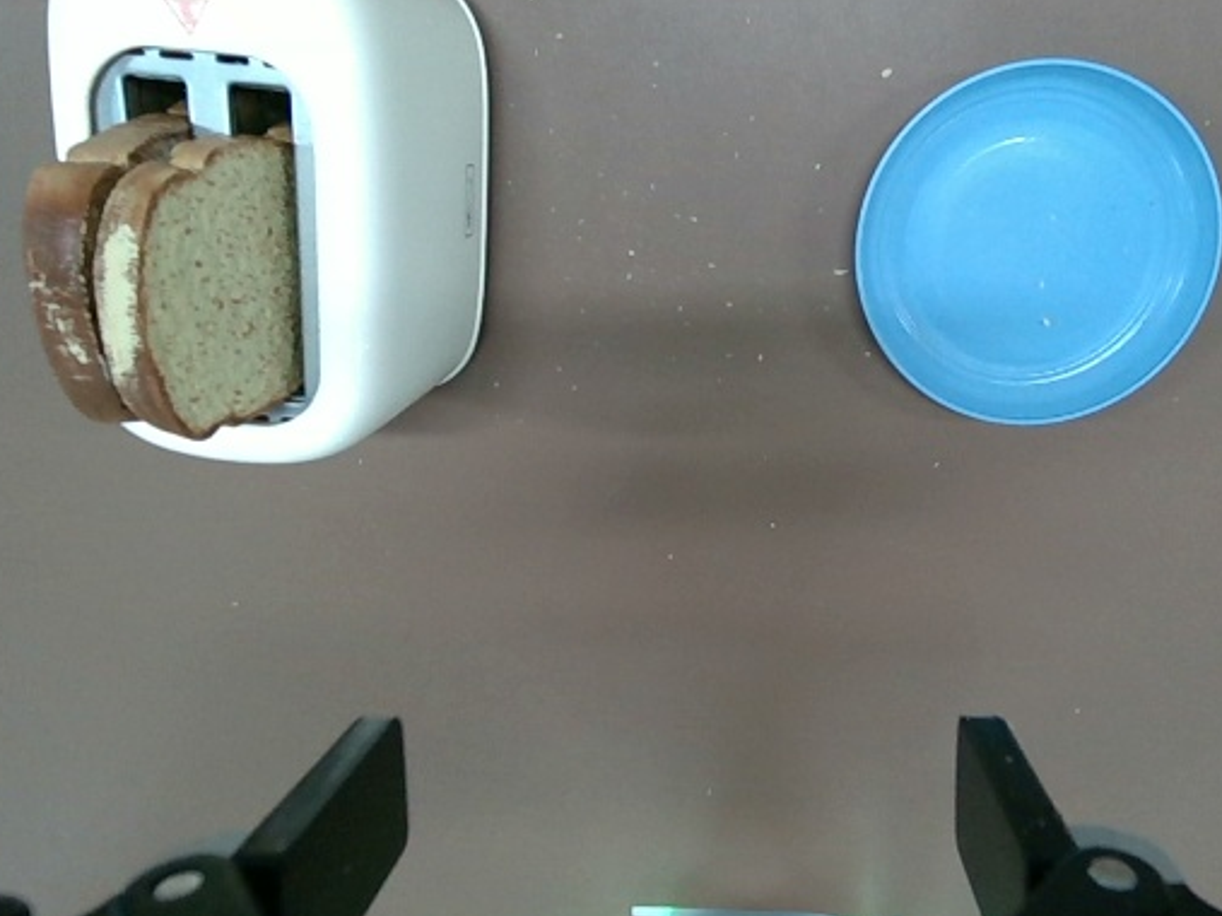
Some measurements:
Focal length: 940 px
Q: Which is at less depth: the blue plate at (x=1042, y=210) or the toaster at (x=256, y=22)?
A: toaster
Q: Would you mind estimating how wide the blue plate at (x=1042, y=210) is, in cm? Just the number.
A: 19.7
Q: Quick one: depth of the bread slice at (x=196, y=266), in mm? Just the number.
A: 333
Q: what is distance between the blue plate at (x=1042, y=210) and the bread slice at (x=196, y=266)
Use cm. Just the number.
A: 40.8
